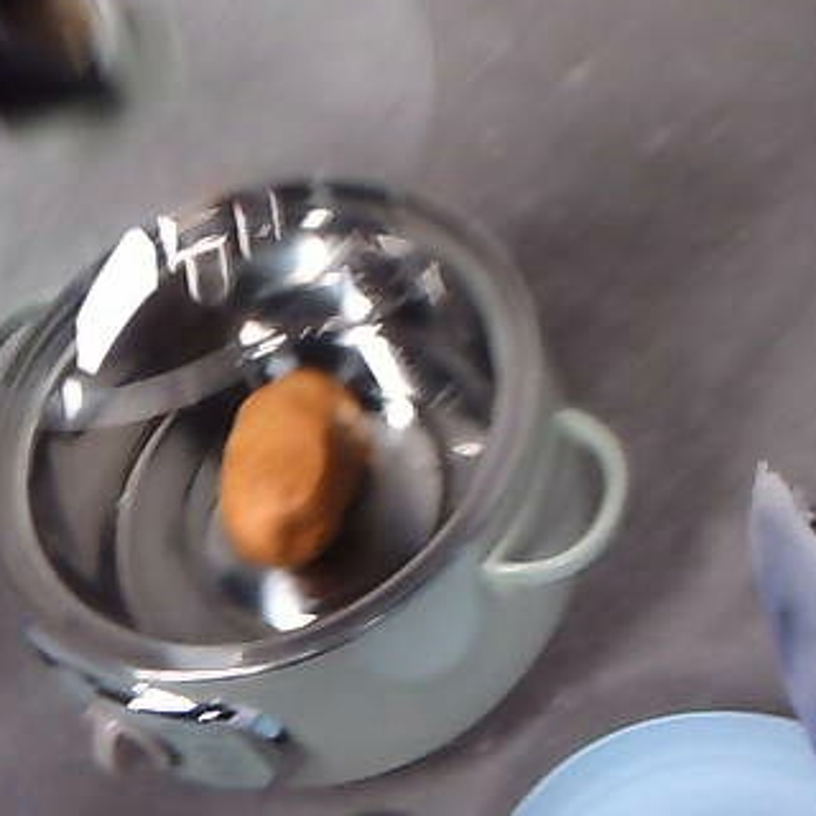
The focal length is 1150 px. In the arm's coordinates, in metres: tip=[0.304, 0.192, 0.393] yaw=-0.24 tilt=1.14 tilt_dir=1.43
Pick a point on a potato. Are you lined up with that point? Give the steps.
Potato: at (294, 467)
Going straight down, the gripper lands: below the picture
Offset right in the picture ≈ -0.085 m
Offset up in the picture ≈ 0.203 m
Picture right, in the arm's axes = (cos(yaw), sin(yaw)) = (cos(-0.24), sin(-0.24)) = (0.971, -0.238)
Picture up, in the arm's axes = (-sin(yaw), cos(yaw)) = (0.238, 0.971)
Move = offset right · picture right + offset up · picture up = -0.085 · (0.971, -0.238) + 0.203 · (0.238, 0.971) = (-0.034, 0.217) m
Goal = tip + move = (0.304, 0.192) + (-0.034, 0.217) = (0.270, 0.409) m
Length of the move = √((-0.034)² + 0.217²) = 0.220 m
Lined up (within 0.02 m)? 0.220 ≥ 0.02, so no
